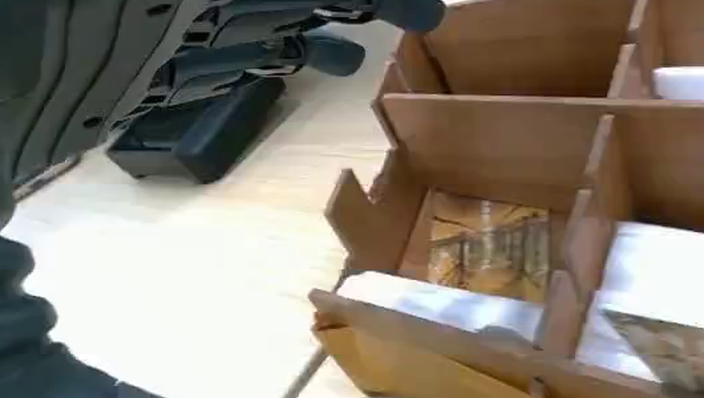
Measured in 3D, the distance from point <263, 364> to the gold-patterned card located at <488, 247> is 14.8 cm.
The distance separating point <282, 304> and point <635, 242> is roughly 22.4 cm.
The gold-patterned card located at <488, 247> sits 23.0 cm from the camera.
Out of point <156, 133> and point <282, 304>, closest to the camera is point <282, 304>.
The camera sees point <263, 364> at a depth of 31.2 cm.
A straight line from point <635, 320> to point <156, 133> would be 56.3 cm long.
A straight line from point <497, 197> to point <521, 47> would be 6.1 cm long.
From where the picture was taken, point <497, 197> is about 23.5 cm away.
